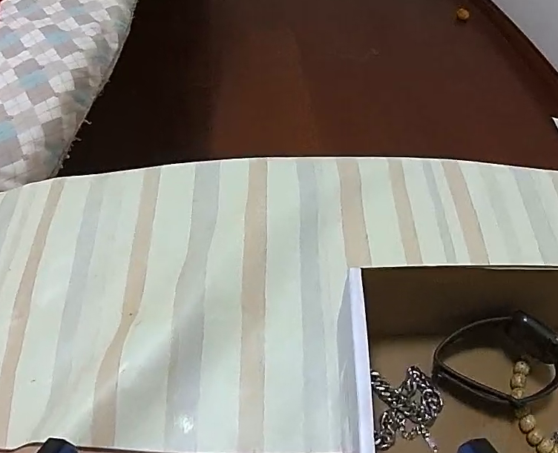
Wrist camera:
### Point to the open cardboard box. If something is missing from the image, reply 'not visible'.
(360, 399)

